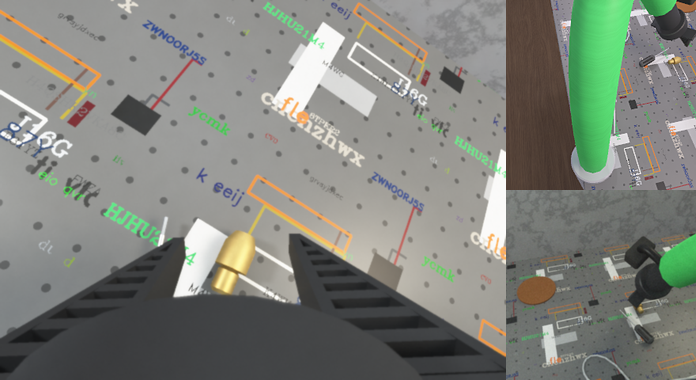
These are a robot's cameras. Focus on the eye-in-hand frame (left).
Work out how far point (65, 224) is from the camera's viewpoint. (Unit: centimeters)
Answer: It's roughly 15.8 centimeters from the lens.
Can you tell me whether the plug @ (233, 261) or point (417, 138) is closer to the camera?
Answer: The closer one is the plug @ (233, 261).
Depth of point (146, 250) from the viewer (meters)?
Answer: Approximately 0.165 meters.
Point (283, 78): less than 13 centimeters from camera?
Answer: No.
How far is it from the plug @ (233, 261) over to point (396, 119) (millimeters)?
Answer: About 176 millimeters, straight-line.
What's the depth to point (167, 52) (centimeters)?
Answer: 20.0 centimeters or so.
